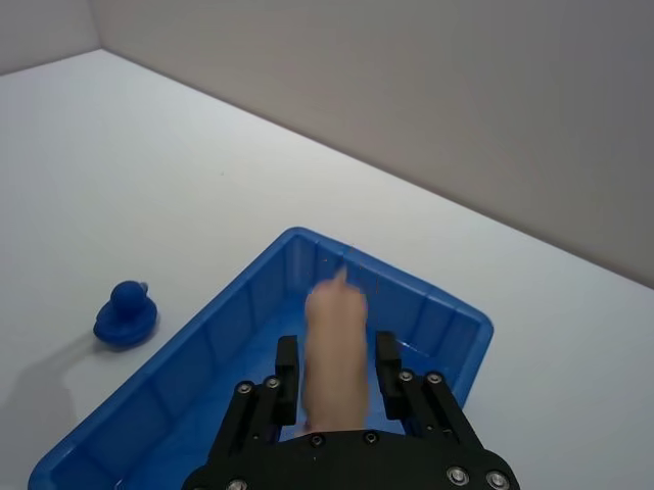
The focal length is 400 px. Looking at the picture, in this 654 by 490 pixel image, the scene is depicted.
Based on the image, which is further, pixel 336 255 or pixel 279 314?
pixel 279 314

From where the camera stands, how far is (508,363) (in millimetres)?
344

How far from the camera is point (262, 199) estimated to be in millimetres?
478

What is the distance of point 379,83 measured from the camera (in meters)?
0.472

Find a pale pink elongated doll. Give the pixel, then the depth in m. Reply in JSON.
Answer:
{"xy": [335, 311], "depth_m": 0.172}

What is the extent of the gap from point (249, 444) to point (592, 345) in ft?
1.164

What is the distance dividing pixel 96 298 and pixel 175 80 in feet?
1.477

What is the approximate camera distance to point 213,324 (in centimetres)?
28.1

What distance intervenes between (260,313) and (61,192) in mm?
310

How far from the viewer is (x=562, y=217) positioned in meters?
0.431

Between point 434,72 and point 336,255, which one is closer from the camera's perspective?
point 336,255

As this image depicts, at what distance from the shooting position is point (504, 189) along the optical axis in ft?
1.488

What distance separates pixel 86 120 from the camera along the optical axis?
22.42 inches

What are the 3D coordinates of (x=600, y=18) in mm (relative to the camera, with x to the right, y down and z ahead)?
(223, -184, 323)

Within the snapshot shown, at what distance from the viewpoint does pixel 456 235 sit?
0.451 metres

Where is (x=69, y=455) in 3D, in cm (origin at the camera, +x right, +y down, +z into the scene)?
(-13.4, 11.1, 20.9)

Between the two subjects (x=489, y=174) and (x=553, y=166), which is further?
(x=489, y=174)

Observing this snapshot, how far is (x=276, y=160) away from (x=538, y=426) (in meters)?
0.407
